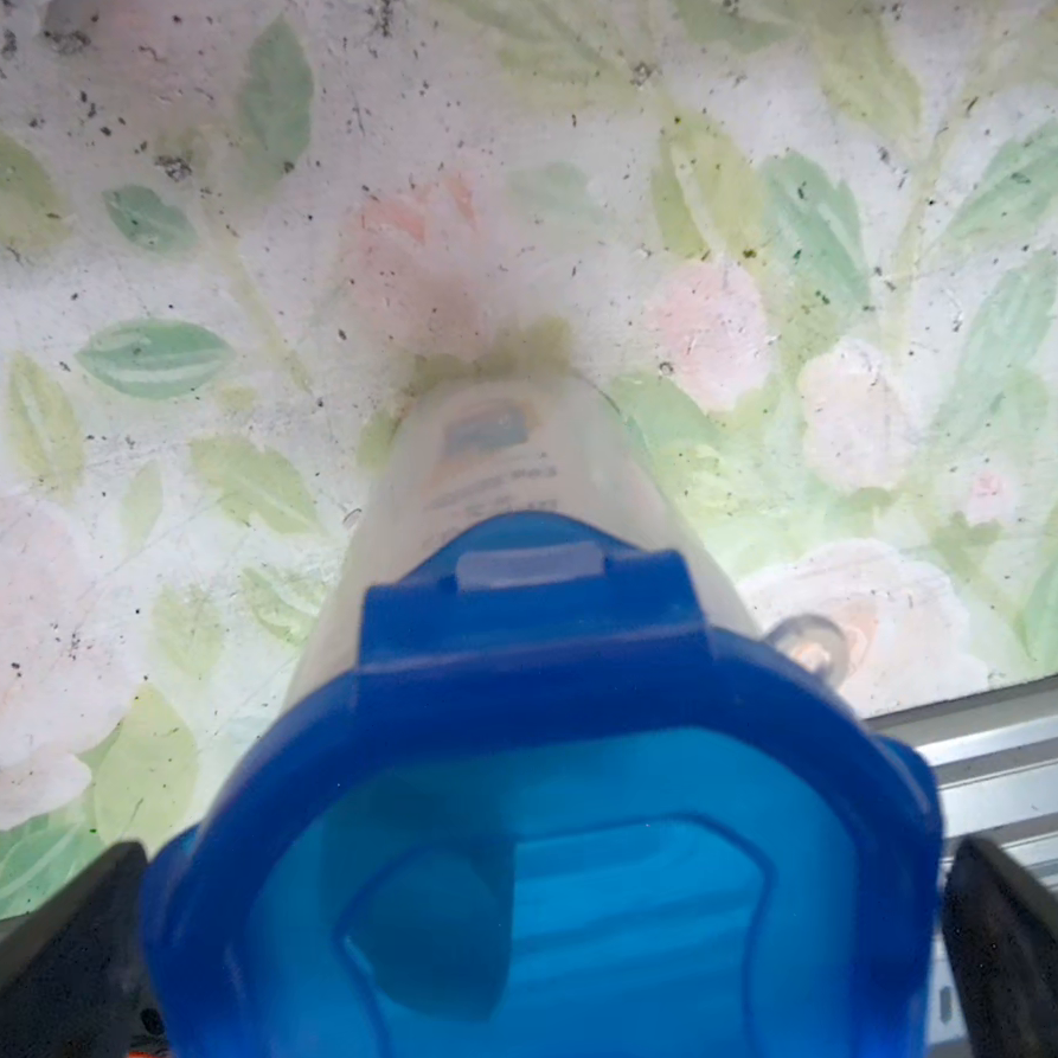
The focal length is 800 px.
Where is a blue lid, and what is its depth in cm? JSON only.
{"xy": [651, 909], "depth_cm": 8.3}
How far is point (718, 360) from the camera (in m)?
0.219
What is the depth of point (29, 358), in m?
0.202
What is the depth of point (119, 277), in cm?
19.8
